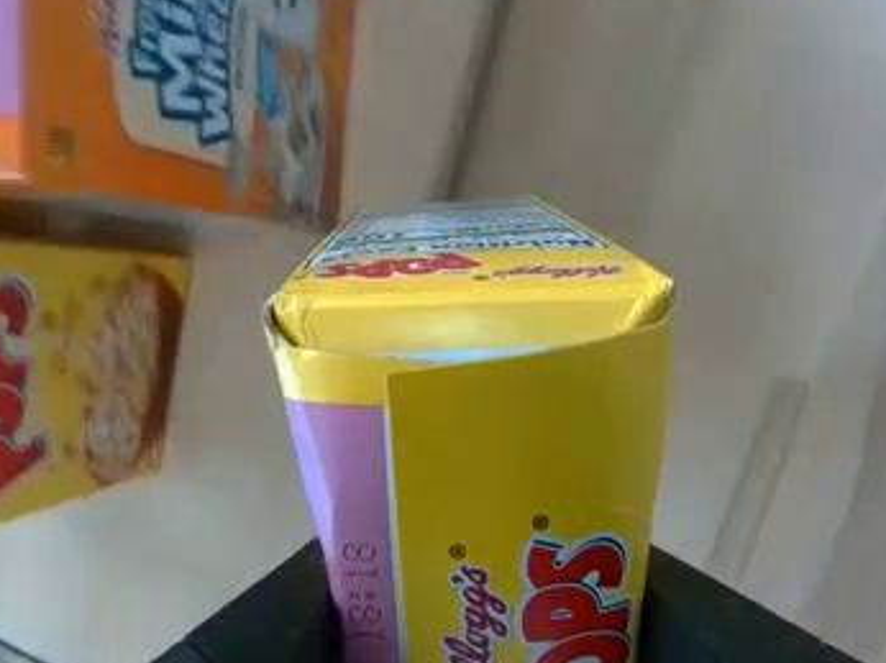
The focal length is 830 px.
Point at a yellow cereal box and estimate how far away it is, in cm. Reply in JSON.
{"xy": [467, 326], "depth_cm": 7.5}
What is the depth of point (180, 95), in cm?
16.3
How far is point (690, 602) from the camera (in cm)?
8.5
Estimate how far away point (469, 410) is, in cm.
7.5
